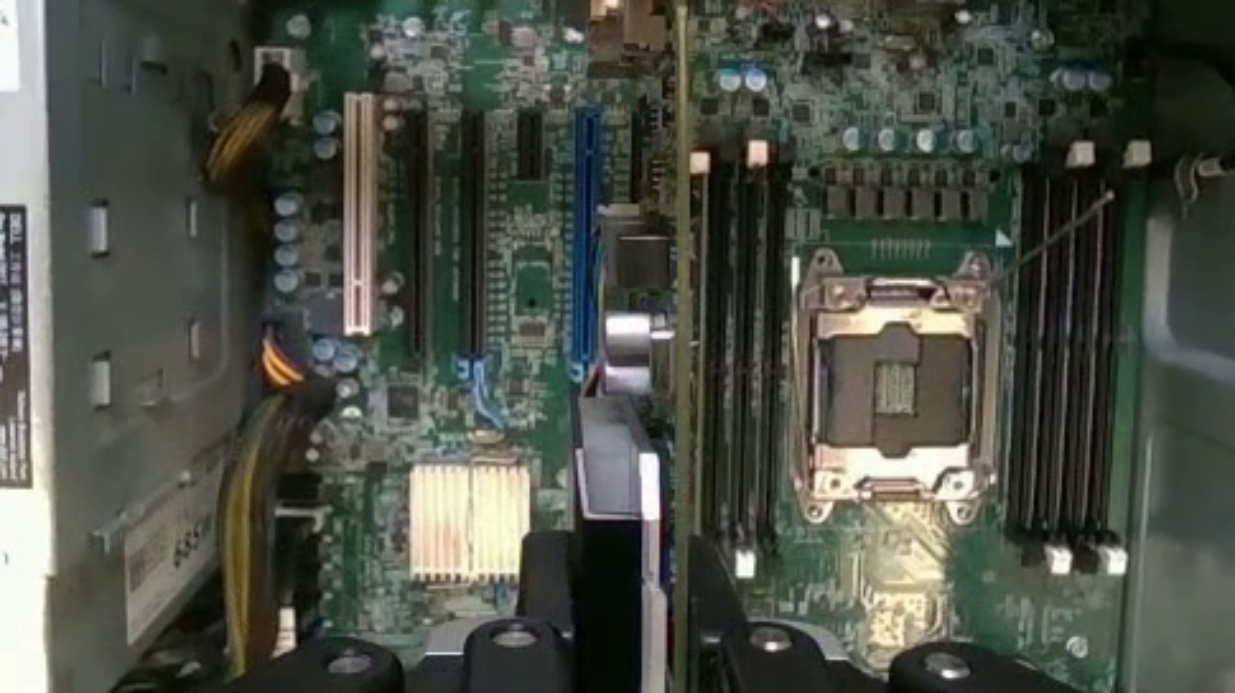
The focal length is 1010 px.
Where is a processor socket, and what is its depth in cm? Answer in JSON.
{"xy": [895, 352], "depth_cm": 36.8}
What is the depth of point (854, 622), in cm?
37.8
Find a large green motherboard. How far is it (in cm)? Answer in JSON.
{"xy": [900, 110], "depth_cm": 36.3}
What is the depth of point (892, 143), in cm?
35.6
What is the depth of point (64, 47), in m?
0.231
